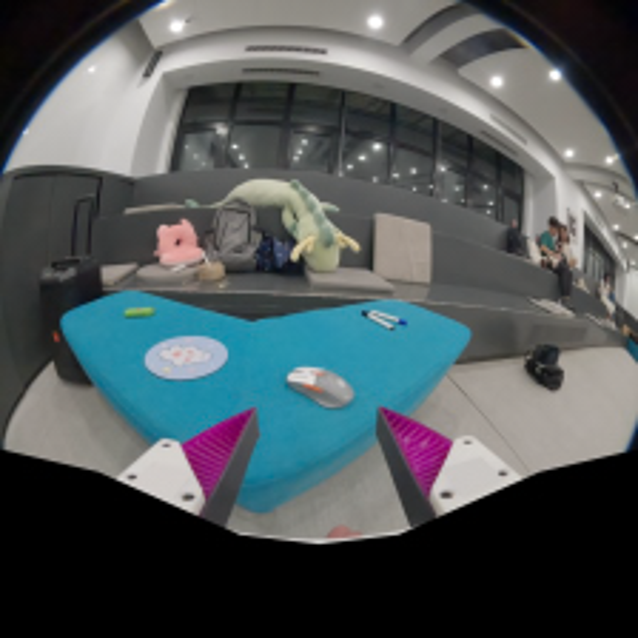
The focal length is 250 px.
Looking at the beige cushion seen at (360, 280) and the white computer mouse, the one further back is the beige cushion.
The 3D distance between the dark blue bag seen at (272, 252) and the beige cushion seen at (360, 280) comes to 538 mm.
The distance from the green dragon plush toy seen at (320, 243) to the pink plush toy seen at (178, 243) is 910 mm.
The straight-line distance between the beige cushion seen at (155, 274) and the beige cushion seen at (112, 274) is 352 mm.
